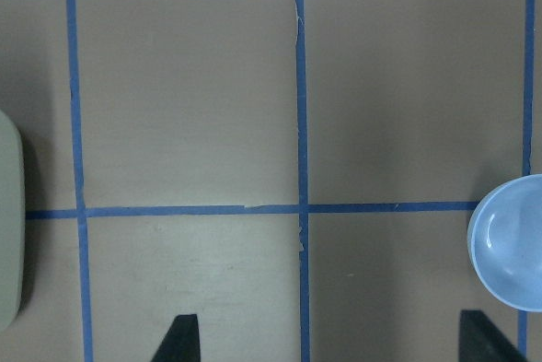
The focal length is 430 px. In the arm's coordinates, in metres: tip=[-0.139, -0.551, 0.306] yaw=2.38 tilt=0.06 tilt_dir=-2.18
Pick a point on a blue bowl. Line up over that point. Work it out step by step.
Blue bowl: at (526, 259)
Spot straight below the gripper: (307, 206)
Gap right in the image ≈ 0.234 m
Gap up in the image ≈ -0.057 m
Image right, in the arm's axes = (cos(yaw), sin(yaw)) = (cos(2.38), sin(2.38)) = (-0.724, 0.690)
Image up, in the arm's axes = (-sin(yaw), cos(yaw)) = (-0.690, -0.724)
Move = gap right × image right + gap up × image up = 0.234 × (-0.724, 0.690) + (-0.057) × (-0.690, -0.724) = (-0.130, 0.203) m
New position = tip + move = (-0.139, -0.551) + (-0.130, 0.203) = (-0.269, -0.348) m
Length of the move = √((-0.130)² + 0.203²) = 0.241 m
Already lined up (within 0.02 m)? 0.241 ≥ 0.02, so no
